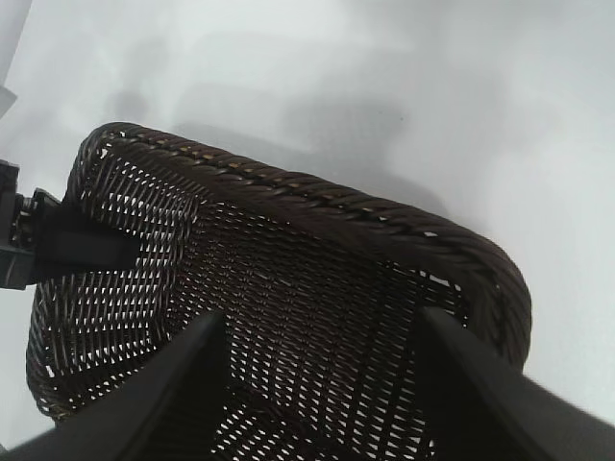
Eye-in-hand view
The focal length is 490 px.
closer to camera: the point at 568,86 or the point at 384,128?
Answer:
the point at 568,86
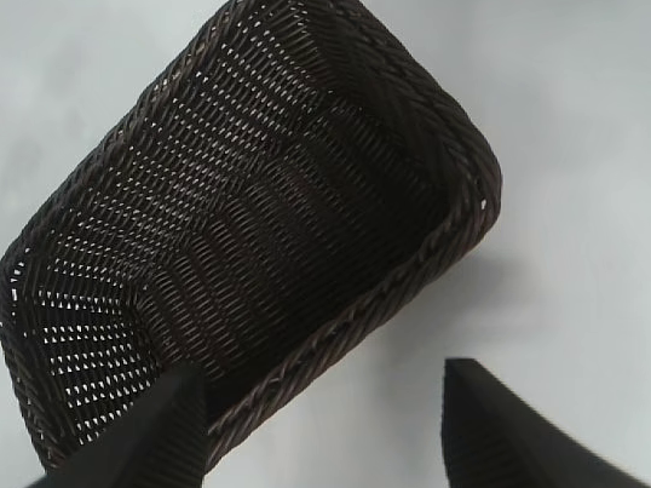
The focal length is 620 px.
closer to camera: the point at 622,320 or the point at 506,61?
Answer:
the point at 622,320
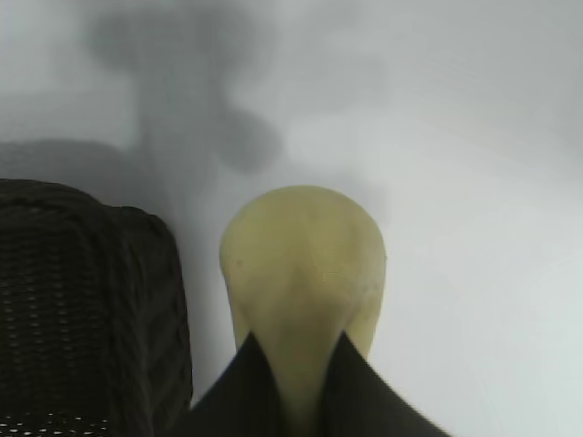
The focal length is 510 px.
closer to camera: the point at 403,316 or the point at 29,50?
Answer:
the point at 403,316
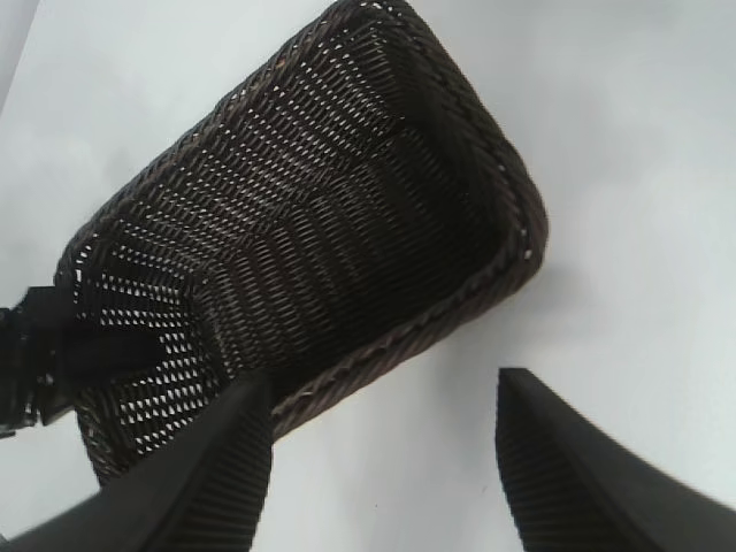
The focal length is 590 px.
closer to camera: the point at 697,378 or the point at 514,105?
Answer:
the point at 697,378
